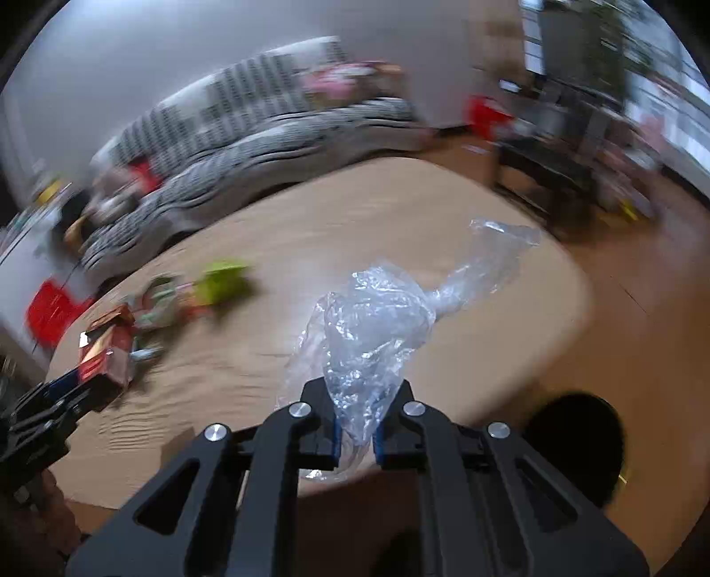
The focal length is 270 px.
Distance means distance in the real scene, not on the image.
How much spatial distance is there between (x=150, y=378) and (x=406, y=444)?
0.355 metres

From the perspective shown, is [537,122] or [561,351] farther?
[537,122]

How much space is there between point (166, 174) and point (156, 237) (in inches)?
21.32

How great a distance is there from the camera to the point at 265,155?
0.830 metres

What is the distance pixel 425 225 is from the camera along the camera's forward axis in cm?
34.8

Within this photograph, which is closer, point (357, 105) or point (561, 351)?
point (561, 351)

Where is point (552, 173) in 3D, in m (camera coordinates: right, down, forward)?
(0.721, -0.433, 0.741)

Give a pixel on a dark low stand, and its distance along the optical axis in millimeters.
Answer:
[546,173], 770 millimeters

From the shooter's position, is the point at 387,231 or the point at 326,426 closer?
the point at 326,426

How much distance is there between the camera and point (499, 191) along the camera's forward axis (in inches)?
43.76

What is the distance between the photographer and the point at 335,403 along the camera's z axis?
0.082 m

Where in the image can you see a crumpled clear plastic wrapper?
(377,329)

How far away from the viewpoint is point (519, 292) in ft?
0.791

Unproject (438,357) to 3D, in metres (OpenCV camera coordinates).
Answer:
(0.070, 0.057, 0.219)

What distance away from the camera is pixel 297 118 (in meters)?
1.141

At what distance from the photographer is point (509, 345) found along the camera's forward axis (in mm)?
208

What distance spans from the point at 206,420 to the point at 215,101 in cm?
148.5

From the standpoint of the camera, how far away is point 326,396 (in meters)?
0.085

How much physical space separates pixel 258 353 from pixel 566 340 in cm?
30.2
